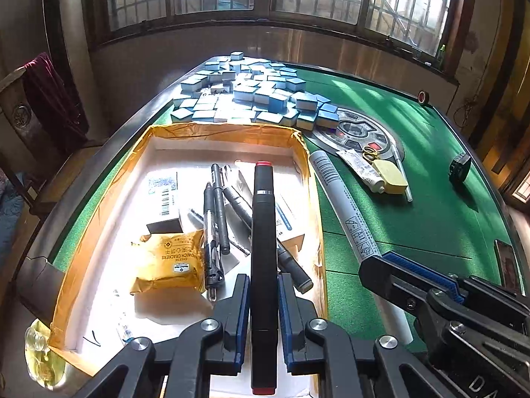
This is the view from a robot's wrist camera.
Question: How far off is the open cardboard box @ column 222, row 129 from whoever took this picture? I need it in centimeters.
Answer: 30.9

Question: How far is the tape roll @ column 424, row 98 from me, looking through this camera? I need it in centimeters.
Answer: 58.7

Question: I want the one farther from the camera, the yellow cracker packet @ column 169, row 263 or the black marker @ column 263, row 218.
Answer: yellow cracker packet

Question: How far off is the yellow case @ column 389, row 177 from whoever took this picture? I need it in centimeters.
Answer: 29.9

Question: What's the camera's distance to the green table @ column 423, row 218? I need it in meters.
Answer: 0.286

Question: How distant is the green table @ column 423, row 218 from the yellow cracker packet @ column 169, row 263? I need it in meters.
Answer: 0.338

